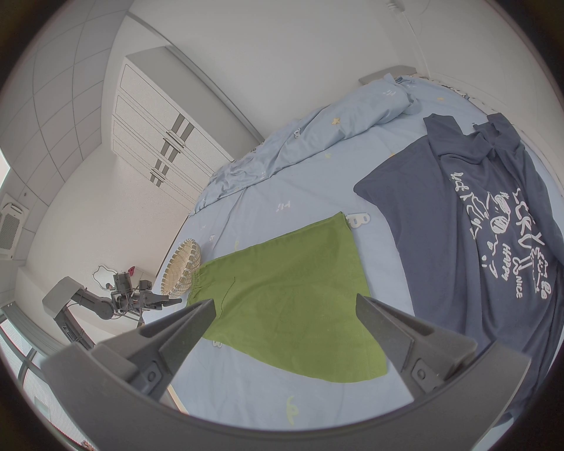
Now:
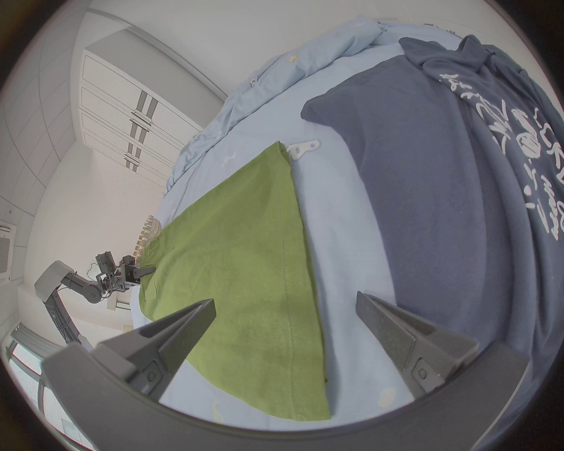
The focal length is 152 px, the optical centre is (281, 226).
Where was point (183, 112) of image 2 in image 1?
[217, 141]
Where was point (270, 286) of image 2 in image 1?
[348, 307]
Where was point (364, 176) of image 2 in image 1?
[399, 249]
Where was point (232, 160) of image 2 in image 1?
[289, 209]
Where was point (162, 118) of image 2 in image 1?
[195, 143]
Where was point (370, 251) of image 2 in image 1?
[400, 288]
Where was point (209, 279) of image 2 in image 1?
[294, 305]
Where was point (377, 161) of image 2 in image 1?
[406, 242]
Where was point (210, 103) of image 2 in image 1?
[241, 135]
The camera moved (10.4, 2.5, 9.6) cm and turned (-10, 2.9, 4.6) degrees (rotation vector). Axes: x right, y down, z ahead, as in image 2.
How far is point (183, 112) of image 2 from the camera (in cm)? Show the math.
In image 1: (217, 141)
Lens distortion: too large to triangulate
Depth by eye: about 91.1 cm
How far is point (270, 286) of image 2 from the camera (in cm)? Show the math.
In image 1: (348, 307)
Lens distortion: too large to triangulate
Depth by eye: about 11.9 cm
